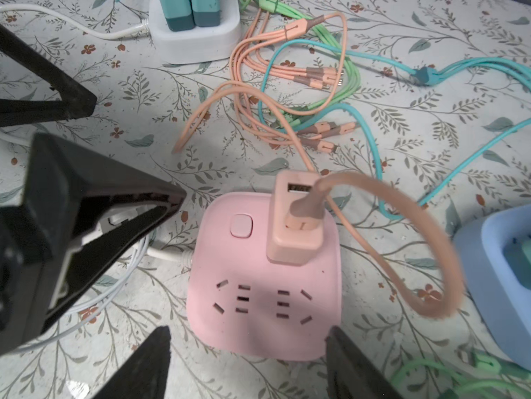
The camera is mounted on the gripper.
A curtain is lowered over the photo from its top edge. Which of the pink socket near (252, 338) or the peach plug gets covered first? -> the peach plug
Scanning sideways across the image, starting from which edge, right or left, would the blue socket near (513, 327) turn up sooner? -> right
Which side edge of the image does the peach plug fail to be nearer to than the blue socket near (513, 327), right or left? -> right
